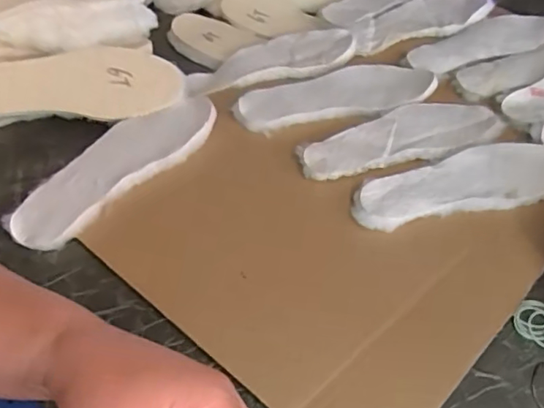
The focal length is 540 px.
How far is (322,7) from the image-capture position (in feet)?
3.045

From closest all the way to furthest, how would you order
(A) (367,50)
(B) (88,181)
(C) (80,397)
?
1. (C) (80,397)
2. (B) (88,181)
3. (A) (367,50)

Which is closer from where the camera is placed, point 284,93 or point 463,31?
point 284,93

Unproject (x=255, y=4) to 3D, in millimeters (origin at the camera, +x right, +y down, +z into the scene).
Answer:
(-21, -334, 954)

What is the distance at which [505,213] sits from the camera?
61.9cm

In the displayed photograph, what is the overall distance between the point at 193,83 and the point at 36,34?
198mm

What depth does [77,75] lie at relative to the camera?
2.469ft

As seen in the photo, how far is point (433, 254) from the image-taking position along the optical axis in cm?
60.0

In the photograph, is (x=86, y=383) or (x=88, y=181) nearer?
(x=86, y=383)

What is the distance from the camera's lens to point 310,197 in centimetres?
67.5

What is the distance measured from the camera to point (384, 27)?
2.894 feet

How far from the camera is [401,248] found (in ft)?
2.048

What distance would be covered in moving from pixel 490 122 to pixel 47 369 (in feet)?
2.030

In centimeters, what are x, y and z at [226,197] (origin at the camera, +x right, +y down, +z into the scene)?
(-5.4, -0.6, 70.7)

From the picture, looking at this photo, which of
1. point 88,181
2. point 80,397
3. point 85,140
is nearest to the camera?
point 80,397

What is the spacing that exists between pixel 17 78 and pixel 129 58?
13.4 cm

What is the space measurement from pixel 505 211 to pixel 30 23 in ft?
2.089

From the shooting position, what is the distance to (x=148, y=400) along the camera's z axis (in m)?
0.268

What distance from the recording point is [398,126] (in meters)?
0.709

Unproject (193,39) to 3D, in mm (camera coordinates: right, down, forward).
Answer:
(-115, -253, 894)

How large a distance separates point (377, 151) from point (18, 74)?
455 mm

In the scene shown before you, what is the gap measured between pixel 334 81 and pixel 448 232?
0.984 ft
